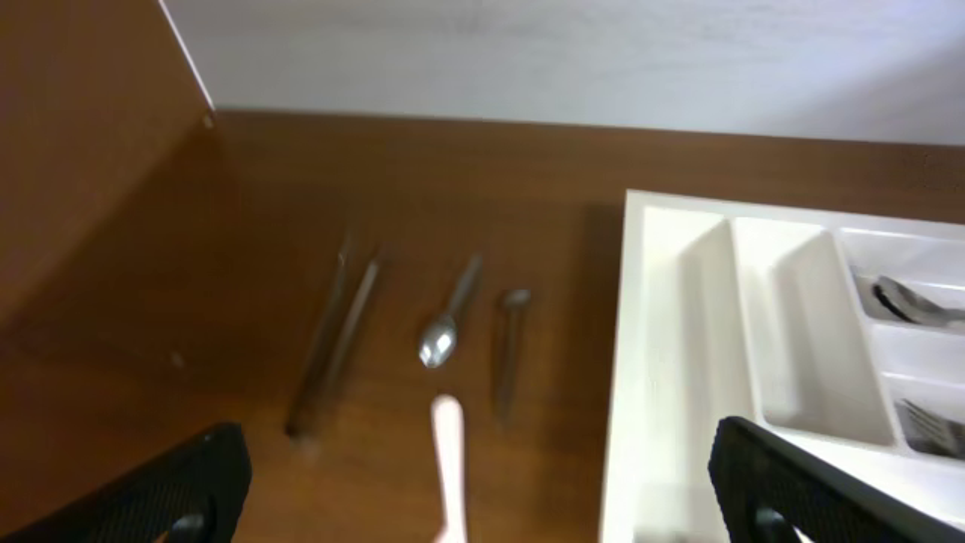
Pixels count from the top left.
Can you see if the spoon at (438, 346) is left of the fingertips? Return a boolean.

true

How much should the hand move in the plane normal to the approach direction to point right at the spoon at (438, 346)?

left: 3.9 centimetres / down: 16.6 centimetres

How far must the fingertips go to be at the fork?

approximately 41.5 centimetres

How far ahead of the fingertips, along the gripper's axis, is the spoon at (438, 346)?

approximately 27.4 centimetres

